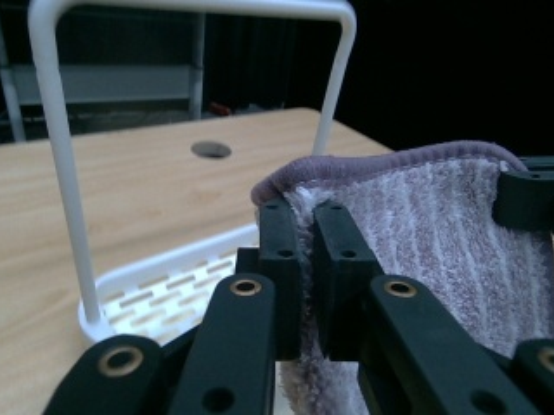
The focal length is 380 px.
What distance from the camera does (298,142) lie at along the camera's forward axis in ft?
1.711

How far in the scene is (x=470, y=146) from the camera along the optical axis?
0.157m

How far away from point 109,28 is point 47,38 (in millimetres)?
1902

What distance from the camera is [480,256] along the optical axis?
140 millimetres

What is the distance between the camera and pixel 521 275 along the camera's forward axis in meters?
0.140

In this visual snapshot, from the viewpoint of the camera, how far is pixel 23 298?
0.236m

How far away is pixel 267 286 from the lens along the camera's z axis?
0.072 metres

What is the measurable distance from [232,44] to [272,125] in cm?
185.1

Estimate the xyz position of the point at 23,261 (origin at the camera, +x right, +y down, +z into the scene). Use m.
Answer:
(-0.181, 0.039, 0.260)

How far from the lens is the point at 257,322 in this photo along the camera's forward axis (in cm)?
6.1

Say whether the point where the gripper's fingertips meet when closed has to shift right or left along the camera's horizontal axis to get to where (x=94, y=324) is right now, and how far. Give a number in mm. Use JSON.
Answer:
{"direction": "left", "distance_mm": 105}

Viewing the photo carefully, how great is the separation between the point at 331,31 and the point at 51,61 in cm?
138.6

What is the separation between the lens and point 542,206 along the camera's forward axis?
13.8 centimetres

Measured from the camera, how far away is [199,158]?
1.428ft

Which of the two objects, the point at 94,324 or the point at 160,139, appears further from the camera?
the point at 160,139

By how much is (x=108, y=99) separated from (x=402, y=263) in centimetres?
169.3

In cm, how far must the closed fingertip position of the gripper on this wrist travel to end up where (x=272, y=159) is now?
35.7

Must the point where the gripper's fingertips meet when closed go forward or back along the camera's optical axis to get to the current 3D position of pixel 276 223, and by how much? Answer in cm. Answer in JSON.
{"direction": "back", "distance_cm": 2.0}

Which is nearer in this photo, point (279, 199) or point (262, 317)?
point (262, 317)

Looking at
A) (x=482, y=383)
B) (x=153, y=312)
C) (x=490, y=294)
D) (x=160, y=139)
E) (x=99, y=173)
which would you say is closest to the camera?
(x=482, y=383)

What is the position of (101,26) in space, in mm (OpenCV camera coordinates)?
(-807, -830, 1687)

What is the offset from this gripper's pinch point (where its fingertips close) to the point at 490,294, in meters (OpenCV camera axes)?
(0.070, 0.023, 0.022)

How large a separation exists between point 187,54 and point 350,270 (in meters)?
2.145

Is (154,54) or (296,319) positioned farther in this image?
(154,54)

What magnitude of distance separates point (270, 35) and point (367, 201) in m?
2.449

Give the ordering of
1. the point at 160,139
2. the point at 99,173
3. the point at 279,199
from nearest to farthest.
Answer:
the point at 279,199 → the point at 99,173 → the point at 160,139

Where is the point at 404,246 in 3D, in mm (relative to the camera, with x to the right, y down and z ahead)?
(43, 13, 128)
